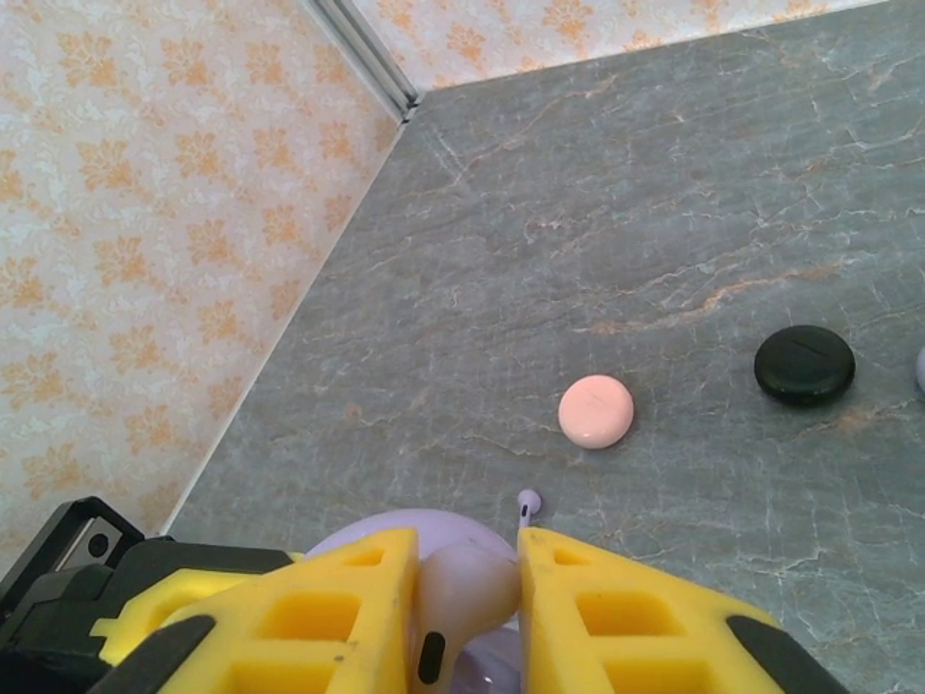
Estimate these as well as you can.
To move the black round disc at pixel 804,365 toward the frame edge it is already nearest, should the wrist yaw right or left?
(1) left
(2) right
(1)

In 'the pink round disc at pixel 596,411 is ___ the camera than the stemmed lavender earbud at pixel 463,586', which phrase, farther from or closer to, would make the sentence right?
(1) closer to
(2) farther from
(2)

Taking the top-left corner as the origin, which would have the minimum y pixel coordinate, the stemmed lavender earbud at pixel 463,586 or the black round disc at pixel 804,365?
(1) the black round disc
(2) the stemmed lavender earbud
(1)

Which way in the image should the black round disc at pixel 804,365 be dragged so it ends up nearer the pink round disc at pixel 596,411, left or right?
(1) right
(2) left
(2)

